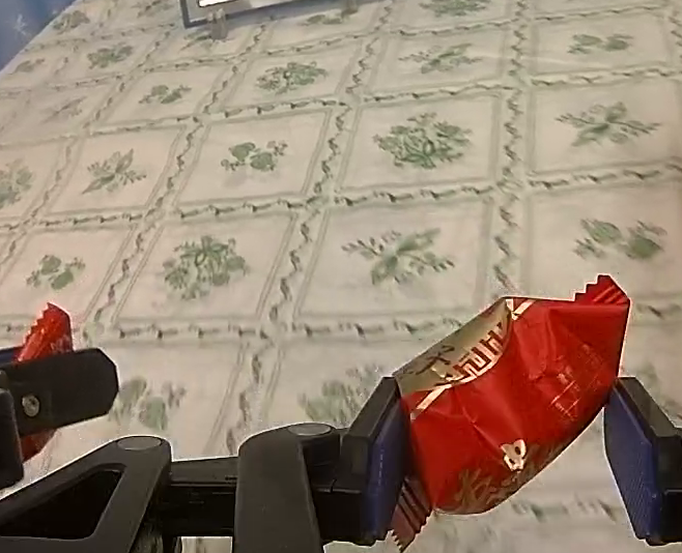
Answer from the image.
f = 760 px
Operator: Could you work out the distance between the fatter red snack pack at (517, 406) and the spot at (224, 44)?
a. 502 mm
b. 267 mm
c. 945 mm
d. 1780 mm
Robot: a. 502 mm
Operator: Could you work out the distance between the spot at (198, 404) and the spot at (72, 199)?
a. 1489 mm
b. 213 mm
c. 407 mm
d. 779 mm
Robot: b. 213 mm
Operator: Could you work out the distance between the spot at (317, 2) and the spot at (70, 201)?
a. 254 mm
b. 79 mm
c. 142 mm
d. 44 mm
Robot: a. 254 mm
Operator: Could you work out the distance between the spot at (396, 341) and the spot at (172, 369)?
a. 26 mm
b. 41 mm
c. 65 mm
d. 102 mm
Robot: d. 102 mm
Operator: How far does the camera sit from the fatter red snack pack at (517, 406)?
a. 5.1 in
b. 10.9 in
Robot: a. 5.1 in
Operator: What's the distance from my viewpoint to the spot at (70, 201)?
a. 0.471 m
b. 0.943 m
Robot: a. 0.471 m
